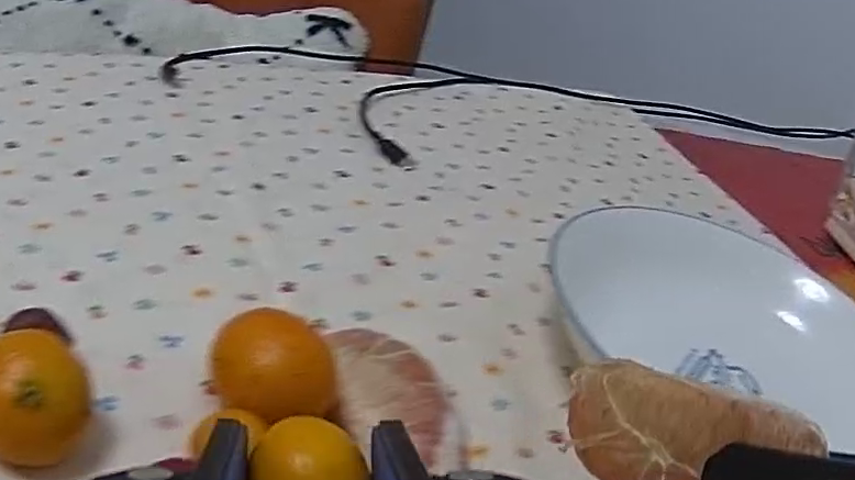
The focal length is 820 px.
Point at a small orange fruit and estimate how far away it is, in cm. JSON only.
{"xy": [270, 363], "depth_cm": 24.9}
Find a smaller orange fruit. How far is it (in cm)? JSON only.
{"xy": [308, 471], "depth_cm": 13.9}
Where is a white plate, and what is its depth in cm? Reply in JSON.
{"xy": [692, 298], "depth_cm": 38.5}
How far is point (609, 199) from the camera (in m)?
0.50
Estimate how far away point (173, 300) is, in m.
0.32
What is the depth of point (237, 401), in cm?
24.9
